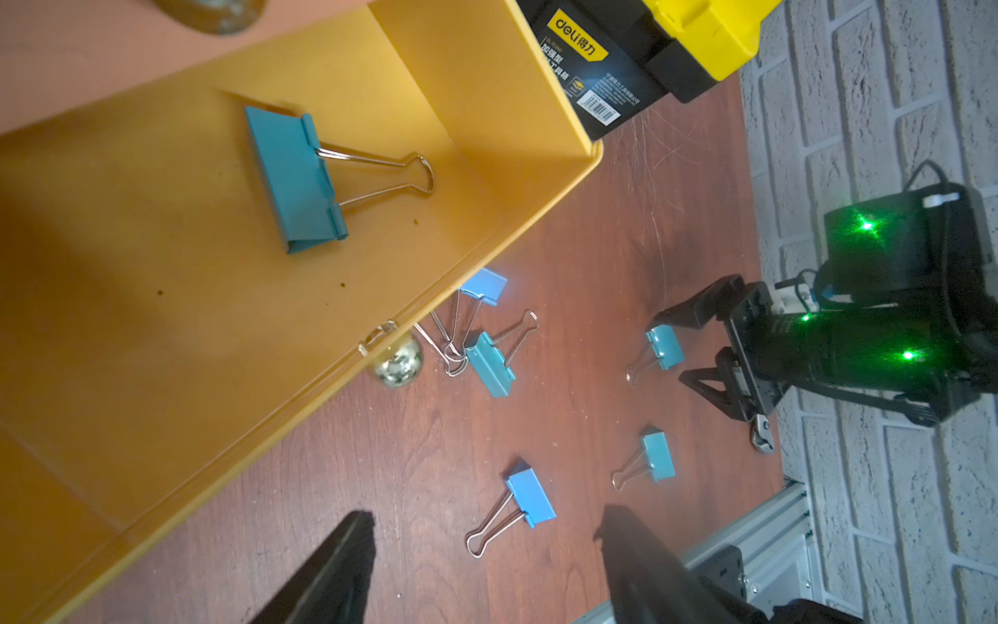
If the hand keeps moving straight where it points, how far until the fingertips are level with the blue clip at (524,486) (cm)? 15.0 cm
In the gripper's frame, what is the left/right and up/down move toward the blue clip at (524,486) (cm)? 2.9 cm to the right and 17.5 cm down
